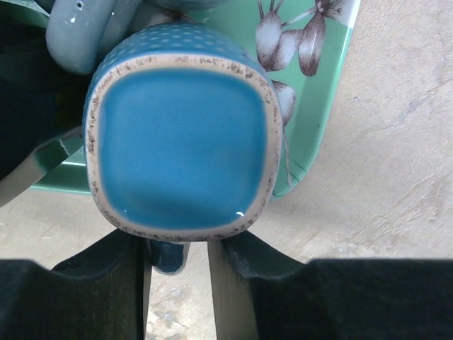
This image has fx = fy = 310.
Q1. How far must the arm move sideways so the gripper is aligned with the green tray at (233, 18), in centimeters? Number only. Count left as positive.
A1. -2.8

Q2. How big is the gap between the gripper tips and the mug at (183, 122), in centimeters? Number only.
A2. 7.8

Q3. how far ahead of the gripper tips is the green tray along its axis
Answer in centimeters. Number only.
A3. 8.5

